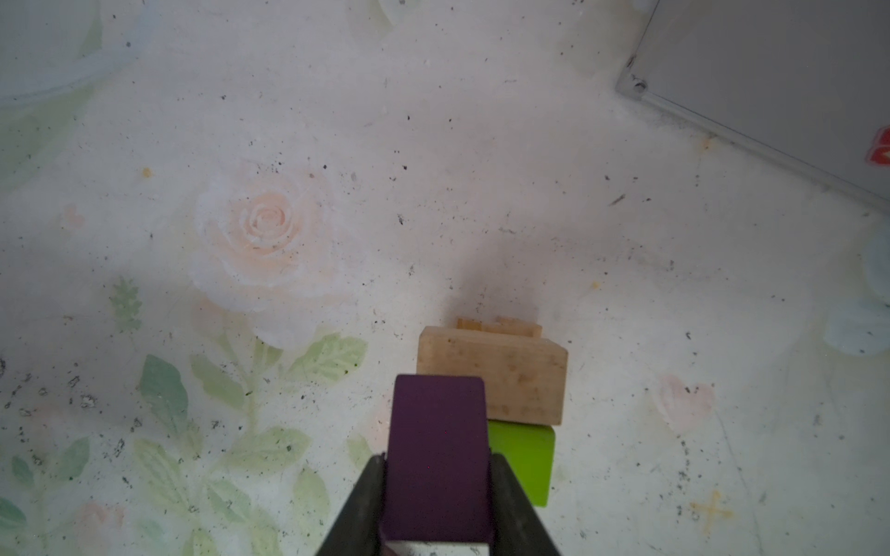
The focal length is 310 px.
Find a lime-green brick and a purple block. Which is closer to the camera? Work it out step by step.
Lime-green brick: pixel (526, 443), depth ≈ 12.4 cm
Purple block: pixel (437, 504), depth ≈ 8.1 cm
Compare the depths: 8.1 < 12.4
Closer: purple block
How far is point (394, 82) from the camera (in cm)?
19.5
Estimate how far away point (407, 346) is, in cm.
20.0
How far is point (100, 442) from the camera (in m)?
0.213
